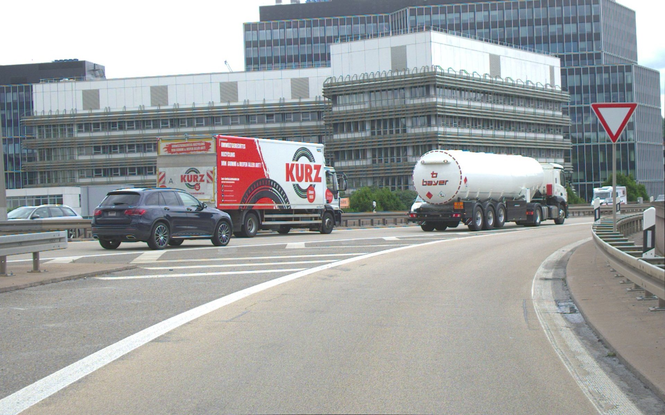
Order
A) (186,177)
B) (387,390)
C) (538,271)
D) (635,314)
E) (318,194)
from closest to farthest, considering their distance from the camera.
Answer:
1. (387,390)
2. (635,314)
3. (538,271)
4. (186,177)
5. (318,194)

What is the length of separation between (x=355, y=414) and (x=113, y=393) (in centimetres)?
195

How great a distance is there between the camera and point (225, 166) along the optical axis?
132ft

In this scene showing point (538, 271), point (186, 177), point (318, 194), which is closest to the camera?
point (538, 271)

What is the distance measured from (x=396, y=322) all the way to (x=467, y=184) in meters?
34.4

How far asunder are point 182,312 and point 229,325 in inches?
61.0

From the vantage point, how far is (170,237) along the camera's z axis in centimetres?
3148

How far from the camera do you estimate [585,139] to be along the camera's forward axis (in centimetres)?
2169

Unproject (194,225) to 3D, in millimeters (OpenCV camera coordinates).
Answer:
(-3652, 596, 31948)

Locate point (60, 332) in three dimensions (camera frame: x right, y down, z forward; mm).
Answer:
(-2895, 1378, 12732)

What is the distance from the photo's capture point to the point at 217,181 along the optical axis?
39.8 meters

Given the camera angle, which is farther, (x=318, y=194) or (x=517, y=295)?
(x=318, y=194)

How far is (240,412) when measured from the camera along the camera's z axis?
26.9ft

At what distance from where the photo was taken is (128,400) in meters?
8.66

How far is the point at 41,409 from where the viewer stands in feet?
27.2

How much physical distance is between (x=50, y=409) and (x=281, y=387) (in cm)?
183

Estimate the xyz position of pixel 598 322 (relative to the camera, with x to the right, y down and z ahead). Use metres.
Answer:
(3.07, 1.36, 13.59)

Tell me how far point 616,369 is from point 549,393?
1.44 metres

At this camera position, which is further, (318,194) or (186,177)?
(318,194)

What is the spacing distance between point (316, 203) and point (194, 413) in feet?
121

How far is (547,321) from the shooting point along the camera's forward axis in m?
14.2

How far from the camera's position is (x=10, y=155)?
3838 centimetres

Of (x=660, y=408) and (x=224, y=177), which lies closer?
(x=660, y=408)
